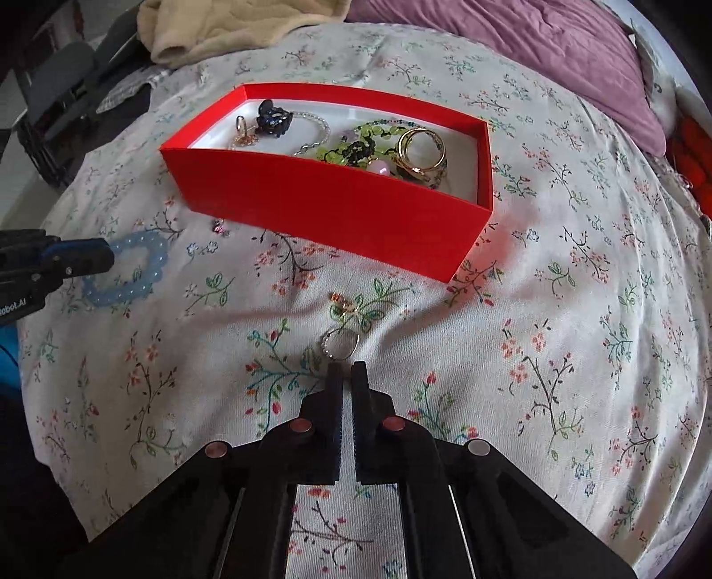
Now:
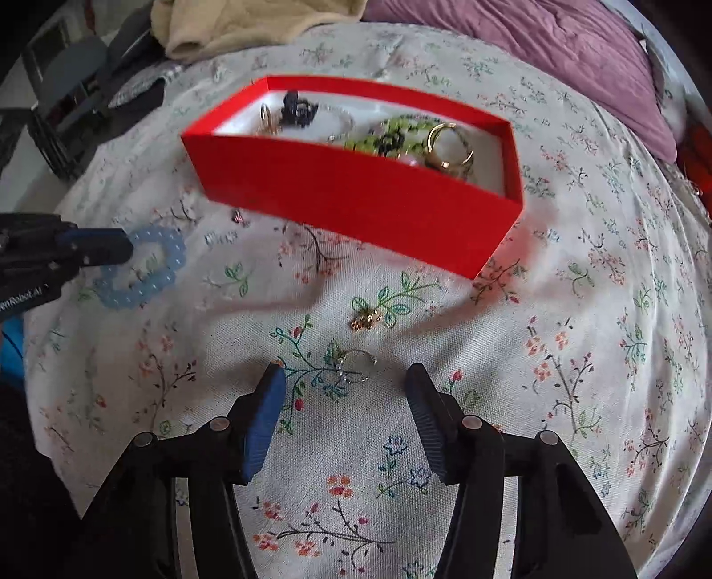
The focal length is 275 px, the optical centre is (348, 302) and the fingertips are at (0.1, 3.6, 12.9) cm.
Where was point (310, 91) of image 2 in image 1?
[287, 99]
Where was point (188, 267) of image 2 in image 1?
[171, 278]
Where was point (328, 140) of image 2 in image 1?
[301, 150]
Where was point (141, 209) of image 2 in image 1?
[126, 221]
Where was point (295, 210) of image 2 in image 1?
[272, 220]
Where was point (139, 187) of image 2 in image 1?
[124, 197]
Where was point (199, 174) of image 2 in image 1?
[179, 186]
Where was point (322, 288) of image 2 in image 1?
[298, 298]
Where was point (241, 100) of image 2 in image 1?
[219, 111]
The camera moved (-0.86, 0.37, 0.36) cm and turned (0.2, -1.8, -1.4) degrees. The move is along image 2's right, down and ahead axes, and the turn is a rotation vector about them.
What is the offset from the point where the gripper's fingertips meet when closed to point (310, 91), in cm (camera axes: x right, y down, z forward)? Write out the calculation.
Match in image 1: (287, 99)
Lens distortion: too large to triangulate
Depth ≈ 15.5 cm
Right of the camera ≈ -2.8 cm
Down from the camera ≈ -15.2 cm
From the fingertips = (right, down, depth) - fingertips = (-2.8, -15.2, 15.5) - (0.1, 3.6, 12.9) = (-2.9, -18.8, 2.6) cm
Would closing now pinch that exact spot? no
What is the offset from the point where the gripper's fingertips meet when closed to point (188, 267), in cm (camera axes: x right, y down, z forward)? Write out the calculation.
Match in image 1: (171, 278)
Lens distortion: too large to triangulate
Depth ≈ 14.5 cm
Right of the camera ≈ -9.7 cm
Down from the camera ≈ -2.1 cm
From the fingertips = (right, down, depth) - fingertips = (-9.7, -2.1, 14.5) - (0.1, 3.6, 12.9) = (-9.8, -5.7, 1.6) cm
Would closing now pinch that exact spot? no
